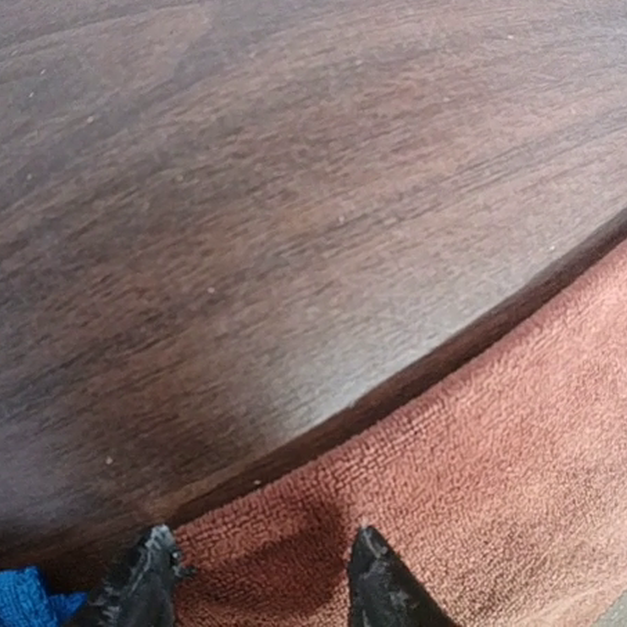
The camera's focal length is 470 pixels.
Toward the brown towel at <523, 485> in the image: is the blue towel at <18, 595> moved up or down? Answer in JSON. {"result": "up"}
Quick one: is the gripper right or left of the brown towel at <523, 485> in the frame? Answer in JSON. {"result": "left"}
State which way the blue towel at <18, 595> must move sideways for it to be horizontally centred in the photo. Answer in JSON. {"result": "right"}
